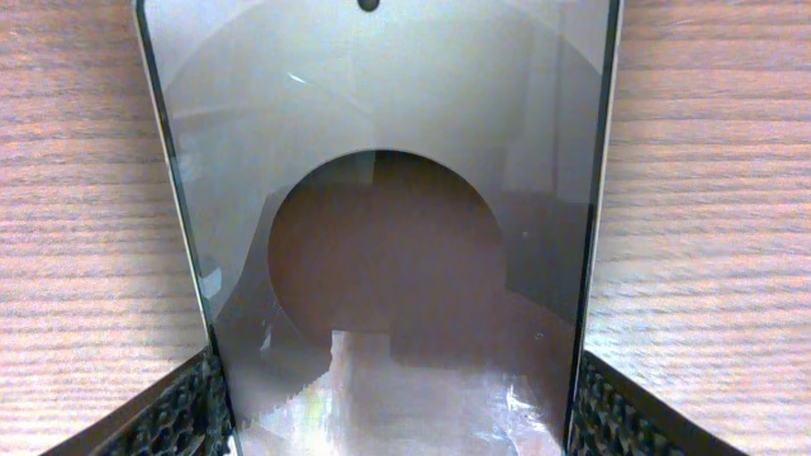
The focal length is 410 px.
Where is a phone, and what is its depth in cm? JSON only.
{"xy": [384, 127], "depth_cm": 7.9}
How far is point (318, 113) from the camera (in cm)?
7.8
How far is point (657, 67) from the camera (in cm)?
7.9
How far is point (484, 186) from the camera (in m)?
0.083
